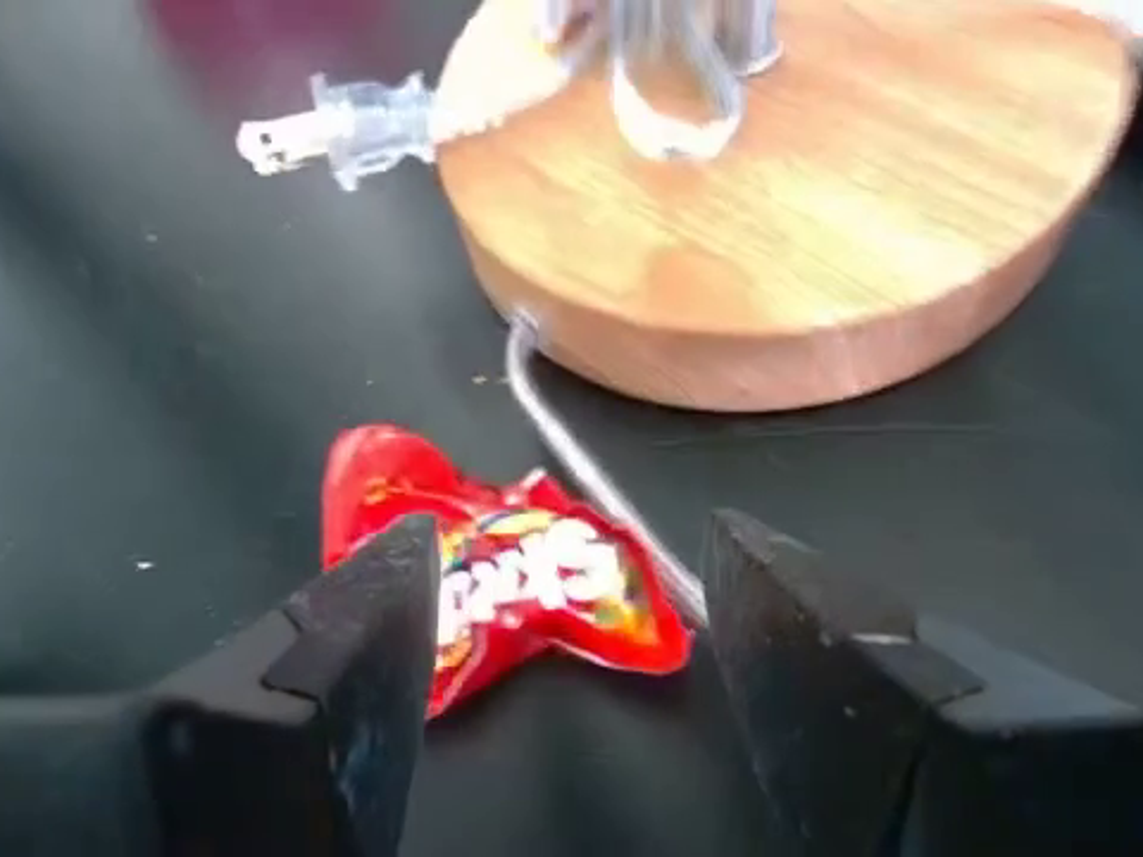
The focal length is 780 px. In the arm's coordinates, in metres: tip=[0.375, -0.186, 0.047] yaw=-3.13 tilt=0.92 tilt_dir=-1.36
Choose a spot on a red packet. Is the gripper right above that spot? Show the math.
Red packet: pixel (501, 584)
Where the gripper would land: (596, 610)
Gap right in the picture ≈ -0.016 m
Gap up in the picture ≈ 0.005 m
Picture right, in the arm's axes = (cos(yaw), sin(yaw)) = (cos(-3.13), sin(-3.13)) = (-1.000, -0.012)
Picture up, in the arm's axes = (-sin(yaw), cos(yaw)) = (0.012, -1.000)
Move = gap right · picture right + gap up · picture up = -0.016 · (-1.000, -0.012) + 0.005 · (0.012, -1.000) = (0.016, -0.005) m
New position = tip + move = (0.375, -0.186) + (0.016, -0.005) = (0.391, -0.191) m
Length of the move = √(0.016² + (-0.005)²) = 0.017 m
Lined up (within 0.02 m)? 0.017 < 0.02, so yes
